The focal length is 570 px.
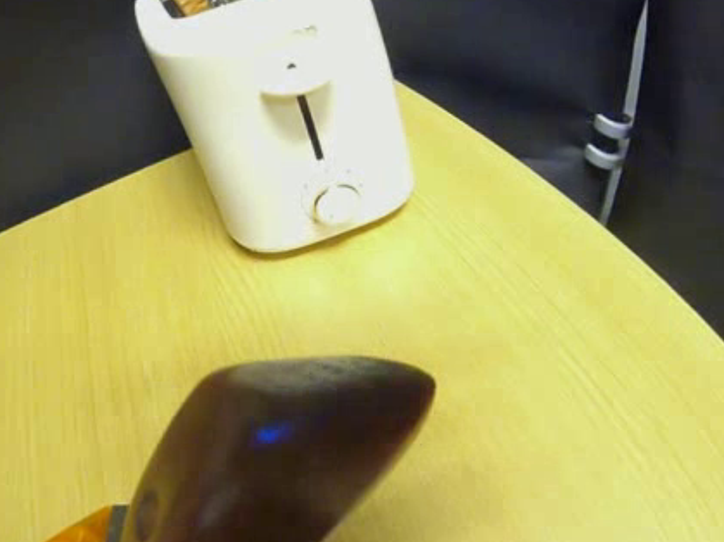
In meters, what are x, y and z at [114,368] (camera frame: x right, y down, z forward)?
(-0.142, 0.067, 0.297)

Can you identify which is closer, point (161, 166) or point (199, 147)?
point (199, 147)

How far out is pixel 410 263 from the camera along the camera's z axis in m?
0.33

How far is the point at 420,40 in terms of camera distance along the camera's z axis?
17.73 inches

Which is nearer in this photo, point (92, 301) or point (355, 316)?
point (355, 316)

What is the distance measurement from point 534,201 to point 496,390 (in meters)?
0.15

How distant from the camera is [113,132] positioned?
41.4 cm

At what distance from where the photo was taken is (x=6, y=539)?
8.31 inches

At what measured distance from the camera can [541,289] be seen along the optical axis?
0.974ft

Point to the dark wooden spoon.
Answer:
[265,472]

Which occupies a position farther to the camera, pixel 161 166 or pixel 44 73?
pixel 161 166

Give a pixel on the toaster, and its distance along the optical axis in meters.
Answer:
(291,99), 0.262 meters

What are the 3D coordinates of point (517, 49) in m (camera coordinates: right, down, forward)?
(0.160, -0.220, 0.461)

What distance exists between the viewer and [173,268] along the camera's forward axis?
0.36 metres

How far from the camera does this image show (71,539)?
0.326 feet

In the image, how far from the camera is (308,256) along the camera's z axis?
344 mm

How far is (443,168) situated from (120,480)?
301 mm

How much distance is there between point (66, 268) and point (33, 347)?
8.5 cm

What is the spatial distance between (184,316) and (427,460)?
177mm
